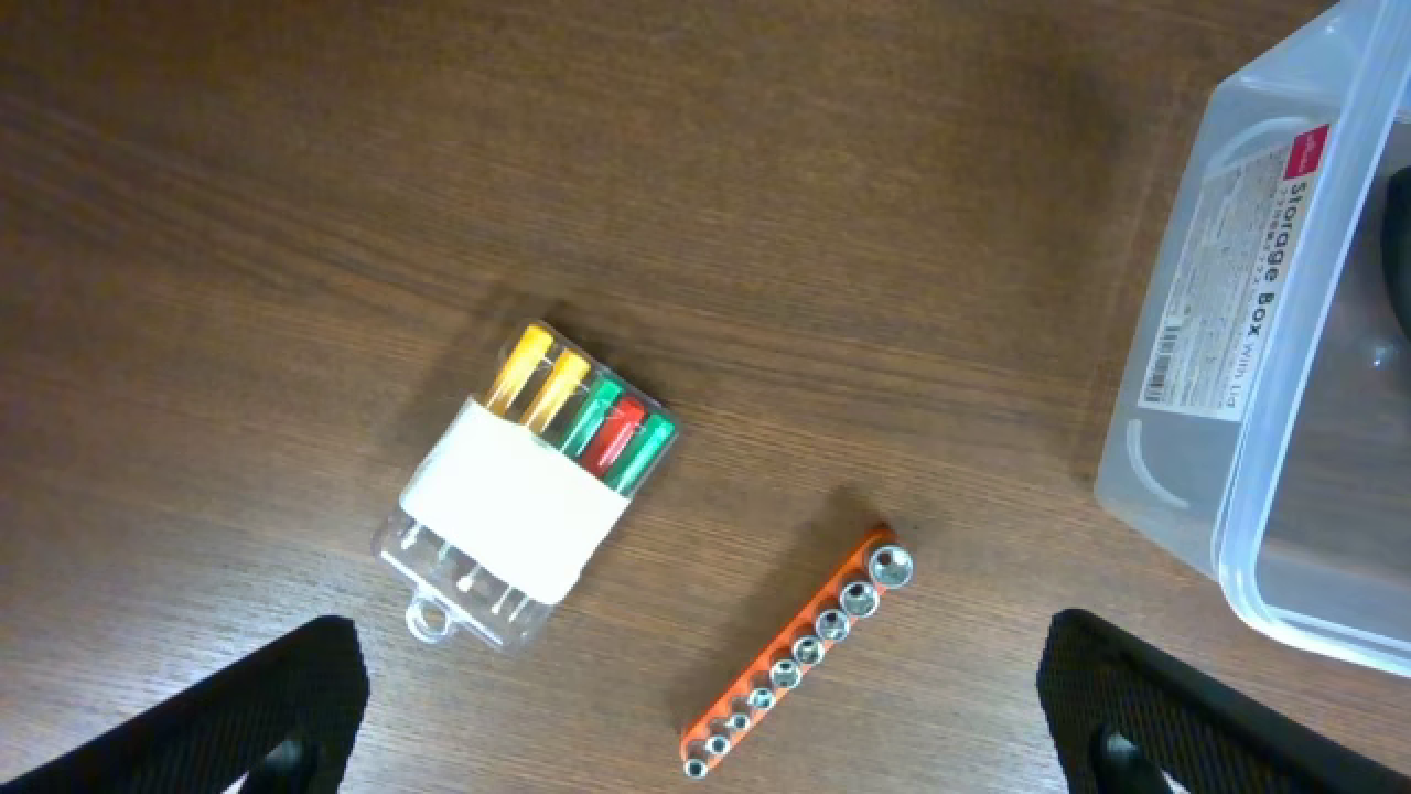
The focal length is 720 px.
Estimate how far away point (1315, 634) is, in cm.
17.3
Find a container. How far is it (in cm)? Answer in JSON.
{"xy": [1257, 453], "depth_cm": 17.2}
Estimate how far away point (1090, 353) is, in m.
0.266
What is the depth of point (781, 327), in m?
0.273
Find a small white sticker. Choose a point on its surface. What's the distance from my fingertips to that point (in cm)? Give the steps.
Where the fingertips would meet: at (701, 652), depth ≈ 9.5 cm
Small white sticker: at (1251, 206), depth ≈ 20.2 cm
Ahead = object depth - fingertip depth = 20.2 - 9.5 = 10.7 cm
Right of the fingertips ≈ 15.6 cm
Down from the fingertips ≈ -8.9 cm
Total distance = √(ahead² + right² + down²) = √(10.7² + 15.6² + (-8.9)²) = 20.9 cm
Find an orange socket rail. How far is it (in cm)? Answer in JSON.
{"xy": [878, 537], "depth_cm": 26.9}
